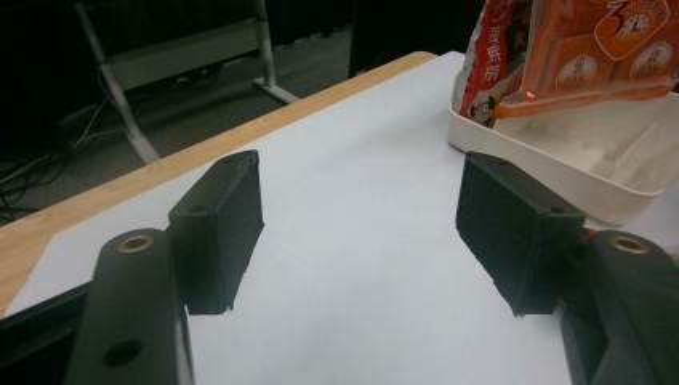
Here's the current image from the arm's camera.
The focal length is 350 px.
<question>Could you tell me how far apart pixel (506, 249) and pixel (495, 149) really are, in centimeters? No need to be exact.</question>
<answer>Around 35 centimeters.</answer>
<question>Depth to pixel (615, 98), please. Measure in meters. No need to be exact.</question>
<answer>That's 0.35 meters.</answer>
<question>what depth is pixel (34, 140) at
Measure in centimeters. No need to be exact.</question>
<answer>The depth is 138 centimeters.</answer>
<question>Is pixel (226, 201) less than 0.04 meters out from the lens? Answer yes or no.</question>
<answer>No</answer>
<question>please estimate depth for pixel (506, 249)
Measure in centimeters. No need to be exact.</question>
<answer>Pixel (506, 249) sits about 9 centimeters away.</answer>
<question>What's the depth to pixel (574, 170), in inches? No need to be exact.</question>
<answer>Pixel (574, 170) sits about 13 inches away.</answer>
